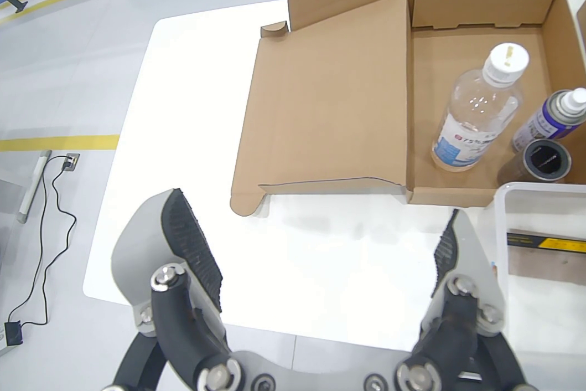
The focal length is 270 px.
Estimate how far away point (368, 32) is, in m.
0.393
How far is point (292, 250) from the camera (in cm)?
39.1
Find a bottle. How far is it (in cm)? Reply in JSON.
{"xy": [480, 112], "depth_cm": 24.3}
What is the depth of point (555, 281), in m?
0.315
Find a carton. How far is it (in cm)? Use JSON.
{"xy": [336, 88], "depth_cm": 39.5}
